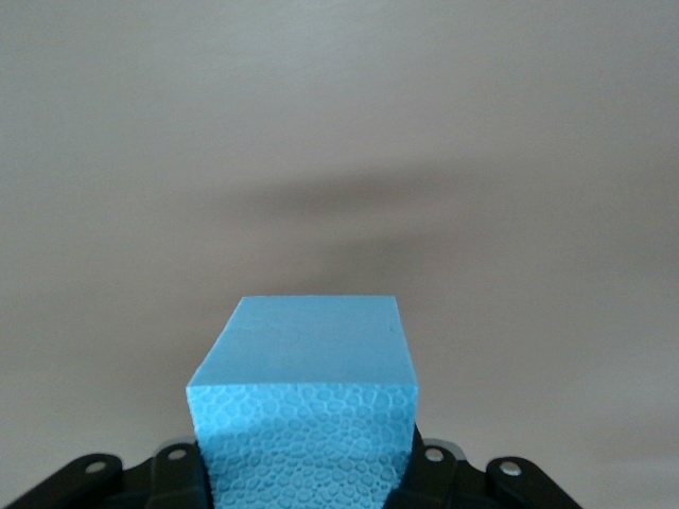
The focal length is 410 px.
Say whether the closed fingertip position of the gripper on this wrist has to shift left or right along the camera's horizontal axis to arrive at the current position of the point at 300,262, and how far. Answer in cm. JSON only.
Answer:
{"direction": "left", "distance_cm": 2.7}

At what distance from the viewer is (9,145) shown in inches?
12.47

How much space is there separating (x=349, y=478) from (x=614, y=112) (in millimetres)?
349

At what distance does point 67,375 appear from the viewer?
403mm

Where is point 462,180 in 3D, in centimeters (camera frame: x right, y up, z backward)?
(9.9, 6.5, -34.2)

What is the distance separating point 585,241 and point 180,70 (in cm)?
36.6

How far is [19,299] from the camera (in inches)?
14.52

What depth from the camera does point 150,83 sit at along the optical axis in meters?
0.304

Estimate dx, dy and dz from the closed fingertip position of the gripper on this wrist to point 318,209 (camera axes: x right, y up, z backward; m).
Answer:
(-0.010, 0.104, -0.183)

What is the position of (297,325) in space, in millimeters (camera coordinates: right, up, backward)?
(-15, -22, -140)

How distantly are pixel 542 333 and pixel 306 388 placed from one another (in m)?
0.367

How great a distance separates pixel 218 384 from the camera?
0.349ft

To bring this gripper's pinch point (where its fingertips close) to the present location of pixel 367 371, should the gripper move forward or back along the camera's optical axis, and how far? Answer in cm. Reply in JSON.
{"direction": "back", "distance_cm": 5.3}

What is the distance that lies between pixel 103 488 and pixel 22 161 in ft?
1.060

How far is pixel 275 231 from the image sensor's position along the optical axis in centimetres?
35.3

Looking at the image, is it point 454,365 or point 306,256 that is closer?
point 306,256

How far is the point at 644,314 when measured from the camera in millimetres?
402

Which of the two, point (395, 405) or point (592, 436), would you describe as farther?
point (592, 436)

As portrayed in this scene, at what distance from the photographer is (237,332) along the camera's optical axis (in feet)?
0.445

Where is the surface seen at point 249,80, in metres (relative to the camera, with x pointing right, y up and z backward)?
(-0.069, 0.134, -0.306)

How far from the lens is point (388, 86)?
31.1cm

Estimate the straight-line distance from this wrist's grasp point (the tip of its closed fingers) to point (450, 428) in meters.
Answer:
0.338

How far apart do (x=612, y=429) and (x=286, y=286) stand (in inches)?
15.96

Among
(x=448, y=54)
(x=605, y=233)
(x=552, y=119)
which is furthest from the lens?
(x=605, y=233)

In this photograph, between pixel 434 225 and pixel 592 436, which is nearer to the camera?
pixel 434 225

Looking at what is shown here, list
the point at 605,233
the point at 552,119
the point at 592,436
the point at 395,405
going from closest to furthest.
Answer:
the point at 395,405 → the point at 552,119 → the point at 605,233 → the point at 592,436

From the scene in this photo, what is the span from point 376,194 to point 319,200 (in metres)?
0.047
